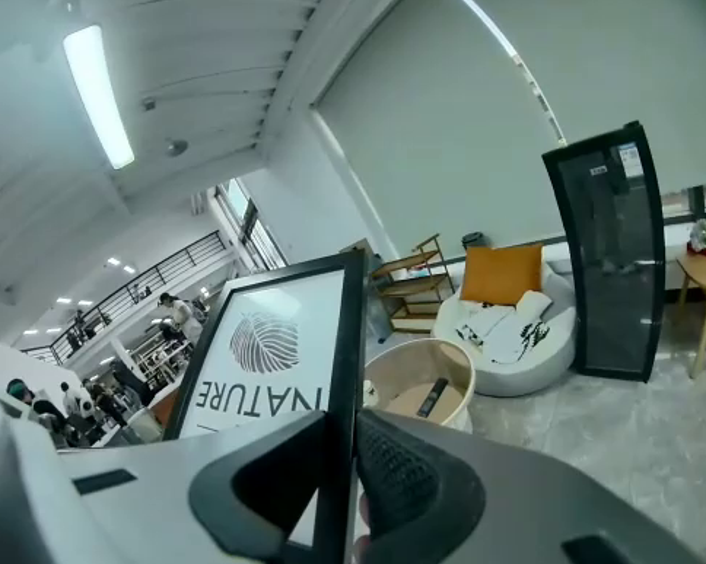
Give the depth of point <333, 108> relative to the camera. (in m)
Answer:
~1.99 m
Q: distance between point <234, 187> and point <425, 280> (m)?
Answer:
~5.59 m
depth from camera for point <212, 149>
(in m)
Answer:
~2.21 m
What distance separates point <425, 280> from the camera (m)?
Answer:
~1.90 m
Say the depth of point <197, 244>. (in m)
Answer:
~6.82 m
